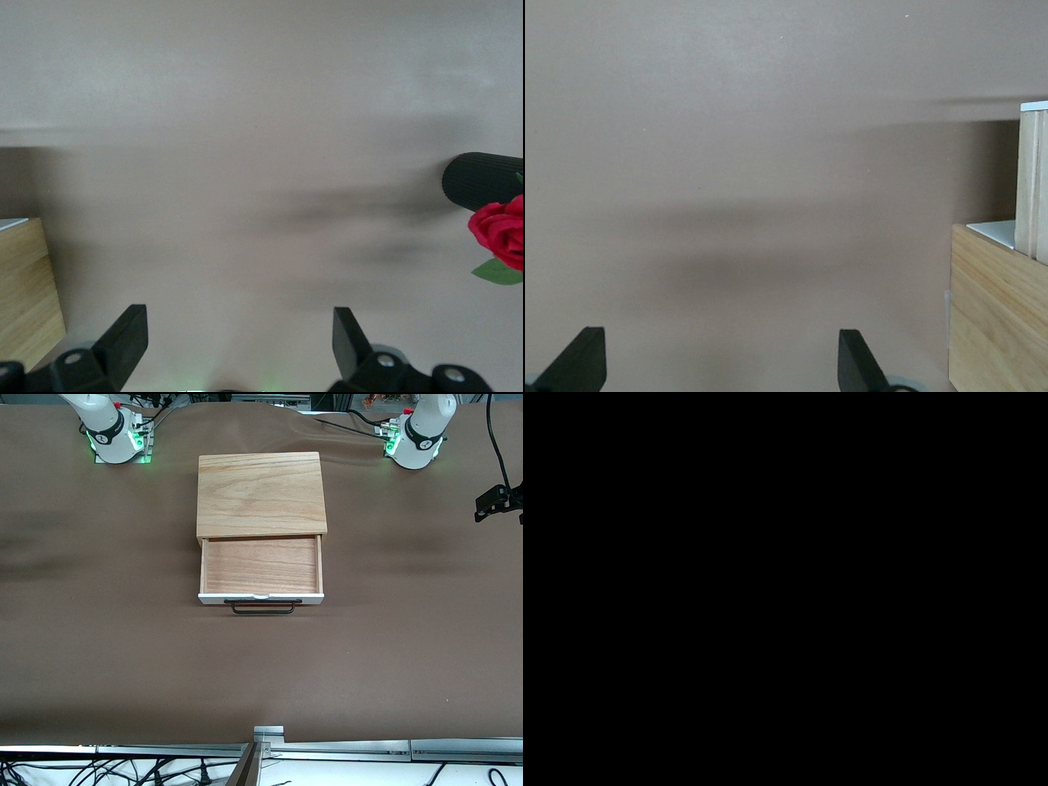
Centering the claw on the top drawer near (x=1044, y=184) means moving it 32.0 centimetres right and 4.3 centimetres up.
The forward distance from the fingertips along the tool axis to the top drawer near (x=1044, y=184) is 25.3 centimetres.
